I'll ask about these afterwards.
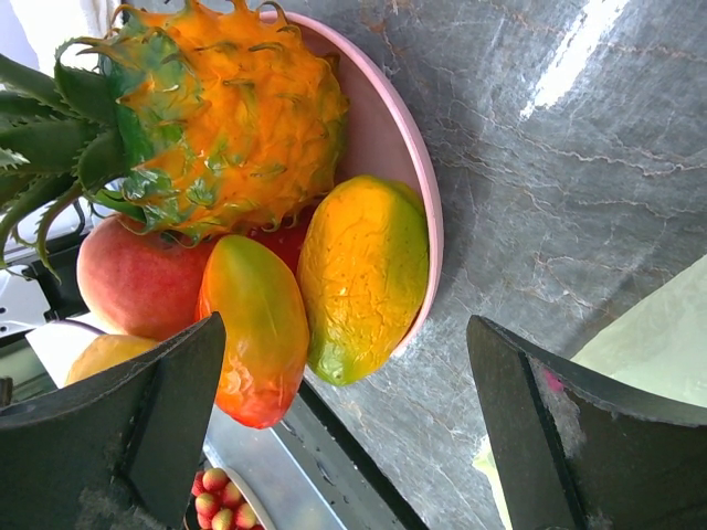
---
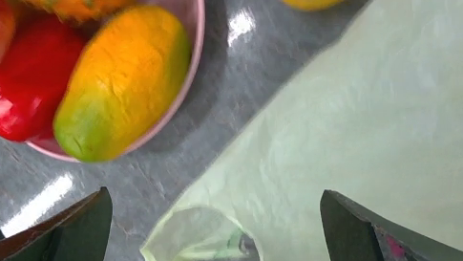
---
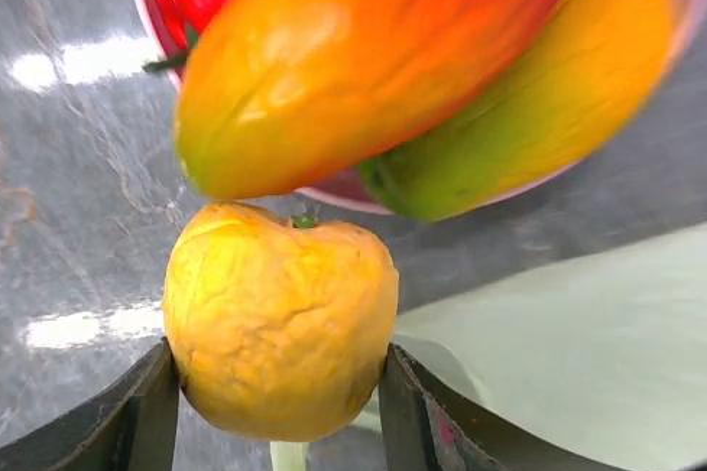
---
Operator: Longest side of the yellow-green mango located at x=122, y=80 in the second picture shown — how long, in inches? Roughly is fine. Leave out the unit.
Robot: 4
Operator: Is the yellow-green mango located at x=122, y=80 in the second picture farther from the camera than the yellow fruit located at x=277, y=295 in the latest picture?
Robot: Yes
